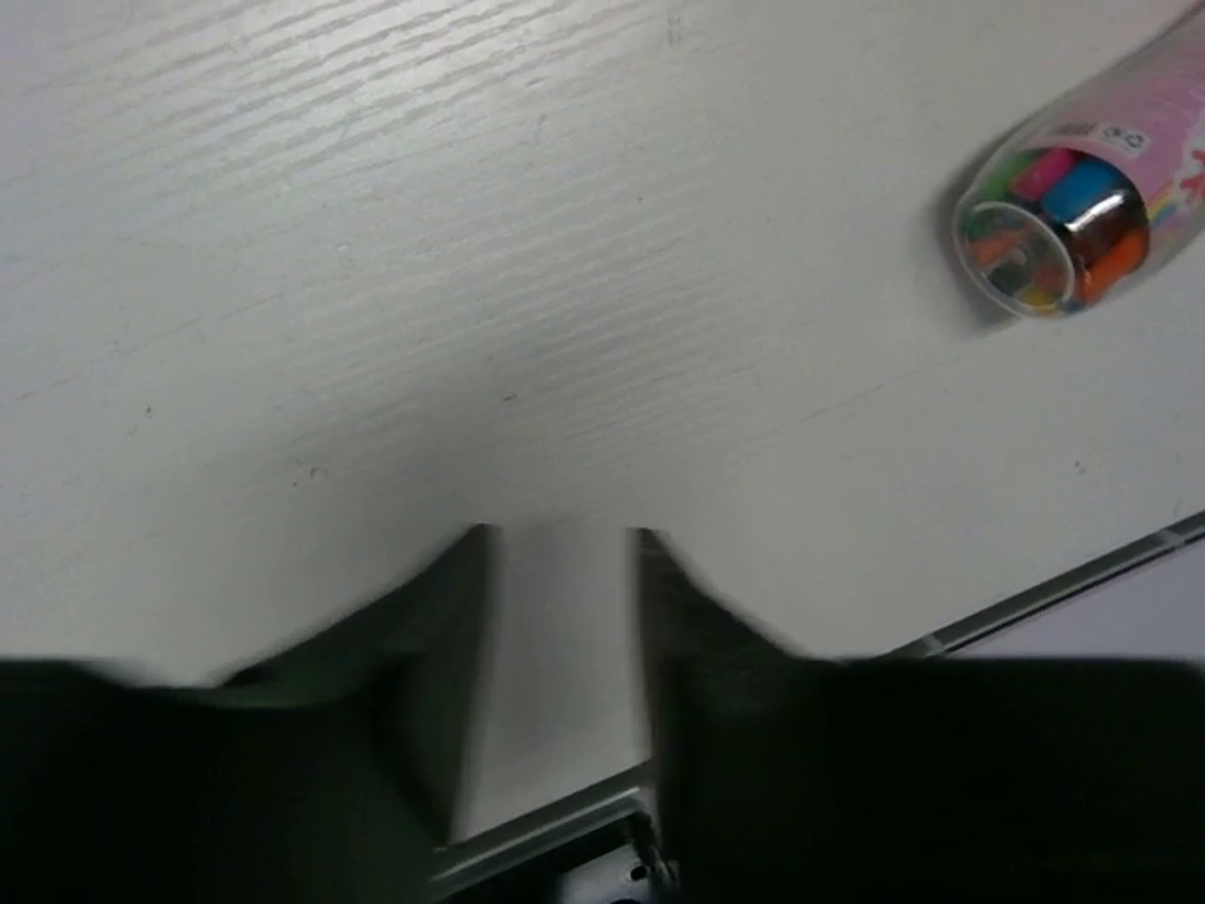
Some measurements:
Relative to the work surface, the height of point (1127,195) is 4.4 centimetres.
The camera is 19.4 centimetres above the work surface.
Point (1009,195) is 2.9 centimetres above the work surface.
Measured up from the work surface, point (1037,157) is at 2.9 centimetres.
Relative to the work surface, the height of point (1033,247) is 3.2 centimetres.
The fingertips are 5.9 centimetres off the work surface.
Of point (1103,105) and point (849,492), point (849,492) is lower.
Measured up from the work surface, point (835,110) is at 0.0 centimetres.
